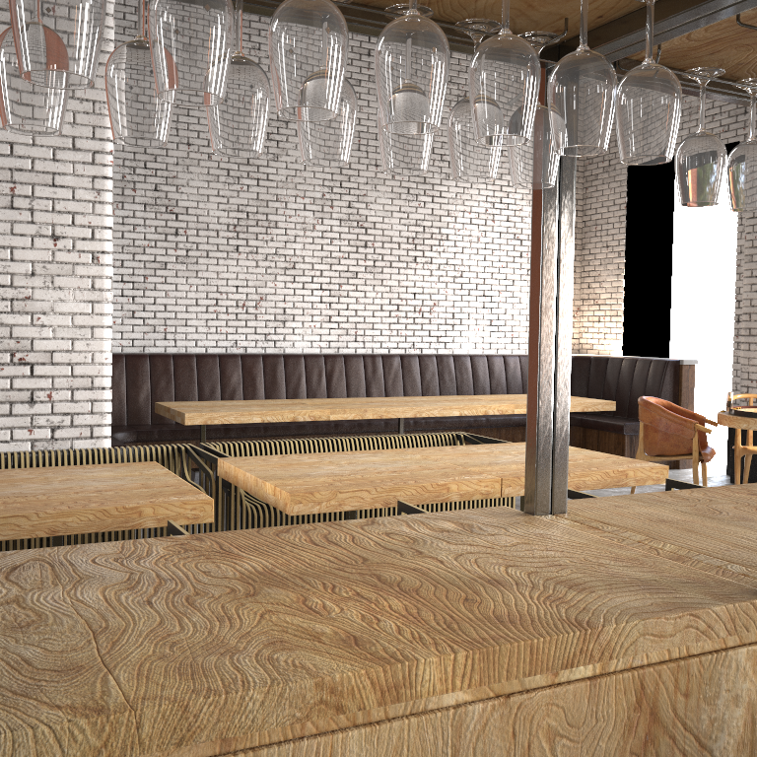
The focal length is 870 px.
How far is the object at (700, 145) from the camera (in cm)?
178.7
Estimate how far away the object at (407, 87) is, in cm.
147.7
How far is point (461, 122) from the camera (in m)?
1.49
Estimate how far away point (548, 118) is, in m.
1.55
